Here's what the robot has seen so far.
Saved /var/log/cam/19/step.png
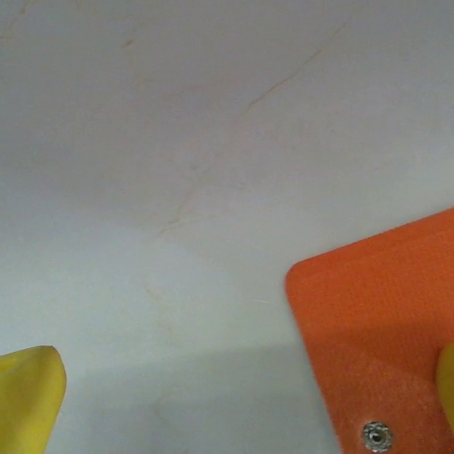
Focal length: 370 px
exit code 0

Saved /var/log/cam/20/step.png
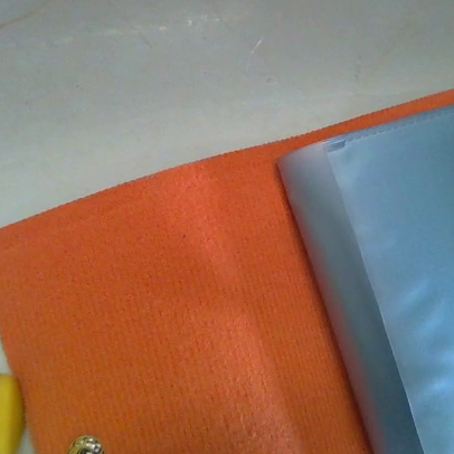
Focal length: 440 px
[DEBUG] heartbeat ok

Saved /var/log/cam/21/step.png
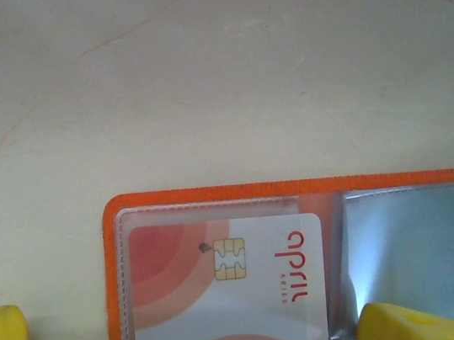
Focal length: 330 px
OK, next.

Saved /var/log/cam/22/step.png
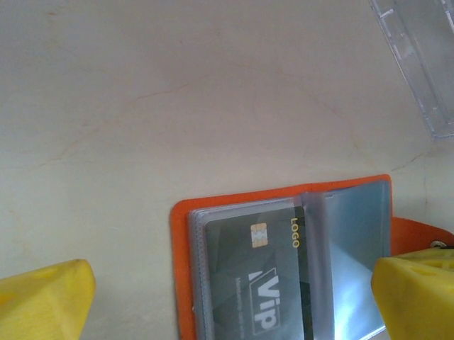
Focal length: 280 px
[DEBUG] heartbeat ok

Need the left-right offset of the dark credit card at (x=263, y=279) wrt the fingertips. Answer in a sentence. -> The TCP must translate sideways to align with the dark credit card at (x=263, y=279), by 15 mm right.
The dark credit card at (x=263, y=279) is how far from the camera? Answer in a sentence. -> The dark credit card at (x=263, y=279) sits 135 mm from the camera.
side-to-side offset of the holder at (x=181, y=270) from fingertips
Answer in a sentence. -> Measured sideways from the fingers, the position of the holder at (x=181, y=270) is 23 mm left.
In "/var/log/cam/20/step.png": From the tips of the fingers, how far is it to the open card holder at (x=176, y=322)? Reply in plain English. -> Distance from the fingertips to the open card holder at (x=176, y=322): 21 mm.
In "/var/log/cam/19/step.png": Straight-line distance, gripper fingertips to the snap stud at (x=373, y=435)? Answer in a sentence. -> Measured at the fingertips, my distance to the snap stud at (x=373, y=435) is 44 mm.
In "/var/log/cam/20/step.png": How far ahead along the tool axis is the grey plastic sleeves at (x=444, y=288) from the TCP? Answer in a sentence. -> Along where the gripper points, the separation between its tips and the grey plastic sleeves at (x=444, y=288) is 18 mm.
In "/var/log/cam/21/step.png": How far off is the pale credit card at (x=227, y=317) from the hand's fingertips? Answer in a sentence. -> The pale credit card at (x=227, y=317) sits 14 mm from the gripper's fingertips.
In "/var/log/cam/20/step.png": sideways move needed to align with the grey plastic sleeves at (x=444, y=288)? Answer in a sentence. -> Relative to the jaws, the side-to-side position of the grey plastic sleeves at (x=444, y=288) is 48 mm right.
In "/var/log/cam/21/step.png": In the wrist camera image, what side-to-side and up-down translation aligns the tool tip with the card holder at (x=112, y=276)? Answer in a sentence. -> The horizontal and vertical correction to target the card holder at (x=112, y=276) is 24 mm left and 6 mm up.
